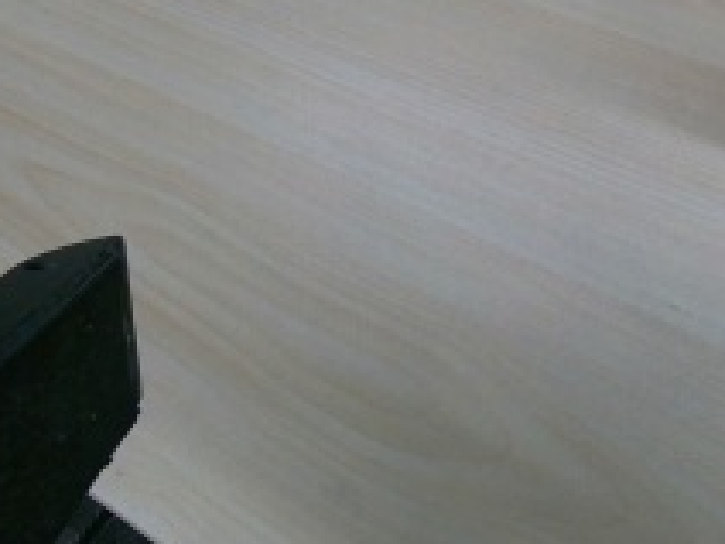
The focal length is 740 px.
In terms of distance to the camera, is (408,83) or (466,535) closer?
(466,535)

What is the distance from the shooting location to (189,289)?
0.707 feet

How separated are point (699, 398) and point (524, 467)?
45 mm

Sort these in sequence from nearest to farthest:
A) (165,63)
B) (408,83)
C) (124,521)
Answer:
(124,521) < (408,83) < (165,63)

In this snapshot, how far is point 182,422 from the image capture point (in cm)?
20.0

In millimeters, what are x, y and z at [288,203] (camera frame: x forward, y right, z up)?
(220, -21, 20)

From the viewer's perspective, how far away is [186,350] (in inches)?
8.20

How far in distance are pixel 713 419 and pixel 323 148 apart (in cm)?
13.0

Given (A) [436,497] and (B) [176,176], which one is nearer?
(A) [436,497]

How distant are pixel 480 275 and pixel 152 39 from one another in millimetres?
145

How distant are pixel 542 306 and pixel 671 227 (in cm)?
4.2

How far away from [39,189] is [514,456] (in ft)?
0.548

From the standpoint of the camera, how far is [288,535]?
18.4 cm

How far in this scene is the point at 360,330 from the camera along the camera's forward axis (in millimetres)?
200

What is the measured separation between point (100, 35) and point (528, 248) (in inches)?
6.71

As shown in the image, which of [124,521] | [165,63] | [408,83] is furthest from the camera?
[165,63]

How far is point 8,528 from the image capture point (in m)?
0.071

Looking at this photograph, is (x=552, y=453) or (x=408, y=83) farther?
(x=408, y=83)

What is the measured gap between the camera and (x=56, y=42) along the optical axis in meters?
0.266

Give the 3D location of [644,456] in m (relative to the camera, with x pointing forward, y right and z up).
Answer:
(0.173, 0.067, -0.043)

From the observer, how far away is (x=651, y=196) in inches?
7.81

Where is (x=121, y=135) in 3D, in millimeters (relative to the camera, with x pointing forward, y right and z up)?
(243, -78, 45)

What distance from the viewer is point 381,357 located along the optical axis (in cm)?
19.6
